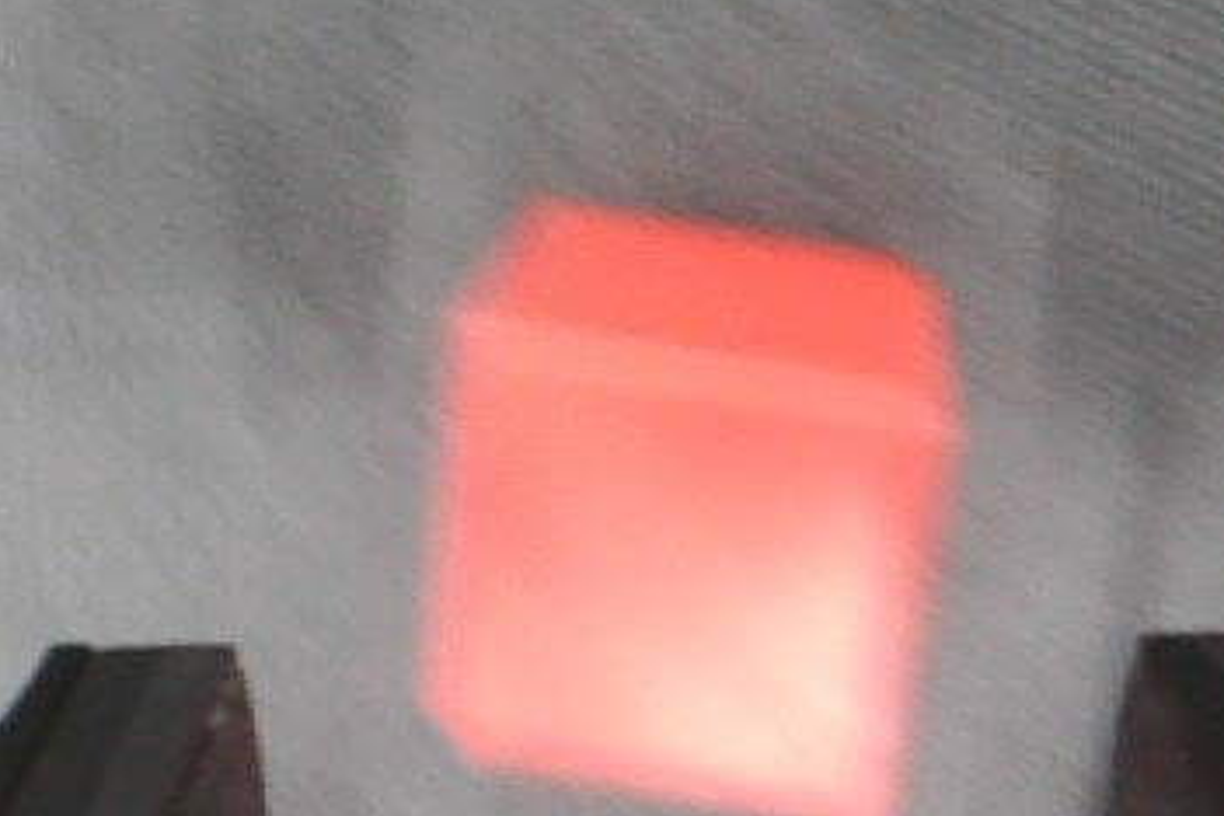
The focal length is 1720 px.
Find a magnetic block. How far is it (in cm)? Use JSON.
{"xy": [699, 448], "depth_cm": 12.1}
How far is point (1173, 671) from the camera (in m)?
0.112
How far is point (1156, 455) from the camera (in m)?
0.150
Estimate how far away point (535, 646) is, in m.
0.126
